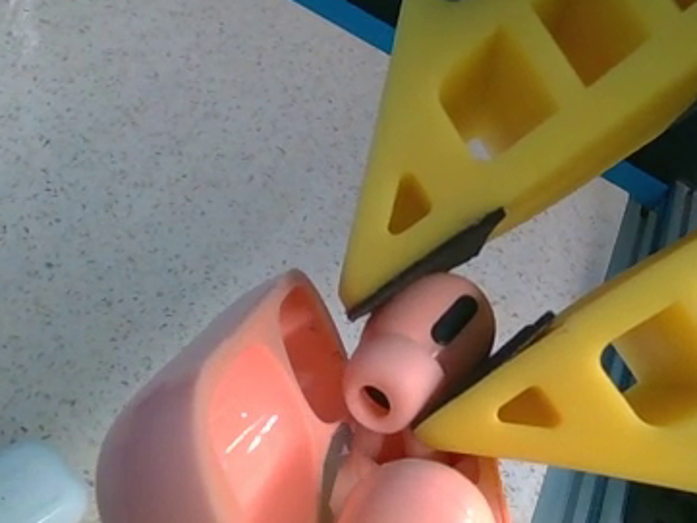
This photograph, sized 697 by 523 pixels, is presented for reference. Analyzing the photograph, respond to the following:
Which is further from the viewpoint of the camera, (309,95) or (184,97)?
(309,95)

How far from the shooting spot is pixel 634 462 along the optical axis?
0.244 feet

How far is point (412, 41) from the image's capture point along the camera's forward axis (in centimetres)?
8.1

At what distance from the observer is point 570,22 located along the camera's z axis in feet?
0.273

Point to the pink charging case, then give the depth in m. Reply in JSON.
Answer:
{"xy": [192, 469], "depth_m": 0.052}

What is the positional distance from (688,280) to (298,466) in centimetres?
4.2

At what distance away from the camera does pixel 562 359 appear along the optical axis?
0.076 meters

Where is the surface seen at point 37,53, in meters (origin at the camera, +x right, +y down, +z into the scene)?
(-0.209, -0.140, 0.529)

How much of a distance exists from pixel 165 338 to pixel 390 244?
1.085ft

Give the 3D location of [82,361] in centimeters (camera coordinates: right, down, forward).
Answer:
(-13.0, 4.9, 37.2)

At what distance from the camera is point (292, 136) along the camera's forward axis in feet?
1.823

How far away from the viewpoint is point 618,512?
40.9 centimetres

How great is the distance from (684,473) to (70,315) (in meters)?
0.361

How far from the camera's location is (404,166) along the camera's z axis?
3.24 inches

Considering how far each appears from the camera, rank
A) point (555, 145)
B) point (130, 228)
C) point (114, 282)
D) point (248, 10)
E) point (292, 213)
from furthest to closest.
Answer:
point (248, 10)
point (292, 213)
point (130, 228)
point (114, 282)
point (555, 145)

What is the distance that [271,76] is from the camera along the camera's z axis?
1.972 ft

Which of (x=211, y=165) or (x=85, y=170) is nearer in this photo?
(x=85, y=170)

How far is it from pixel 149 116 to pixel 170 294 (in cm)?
15.7
